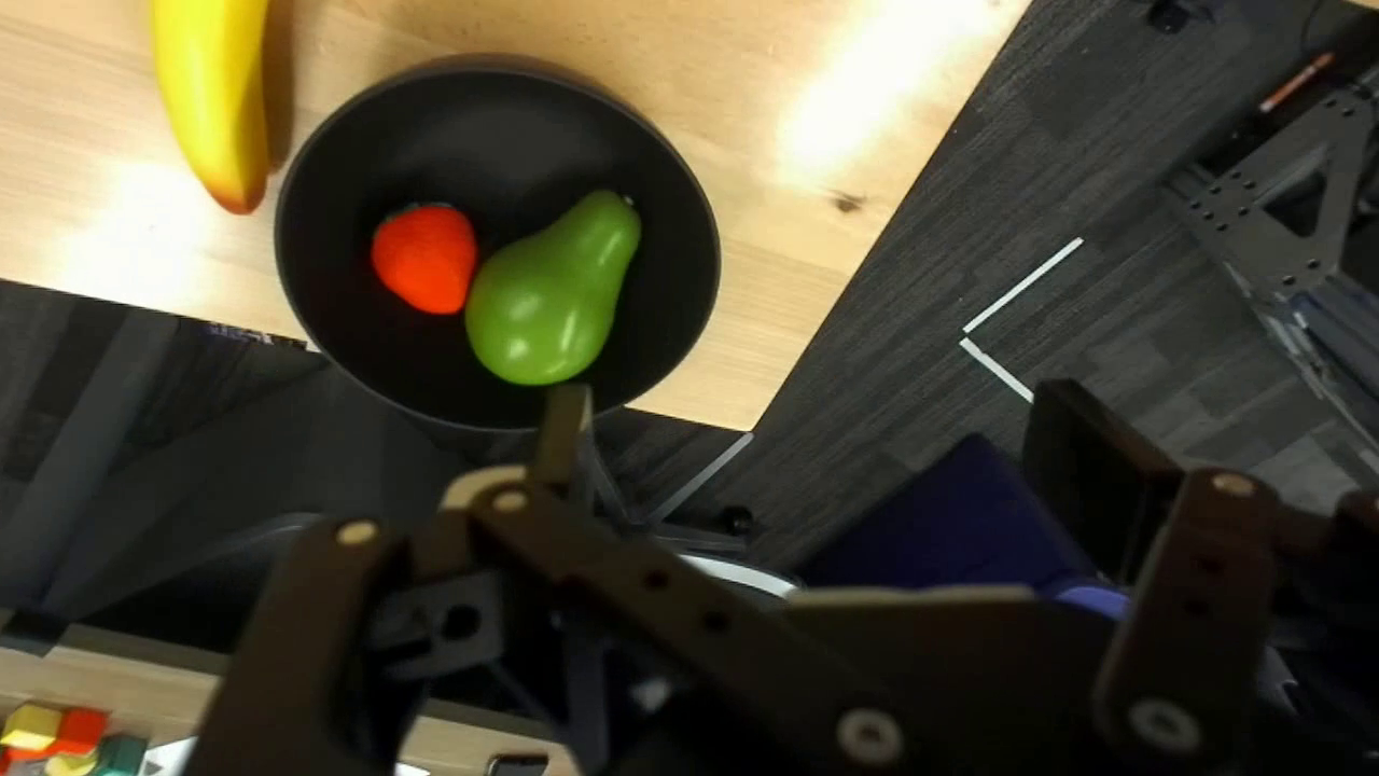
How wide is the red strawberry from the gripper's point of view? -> roughly 0.048 m
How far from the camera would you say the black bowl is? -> Estimated at 0.350 m.
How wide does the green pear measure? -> roughly 0.064 m
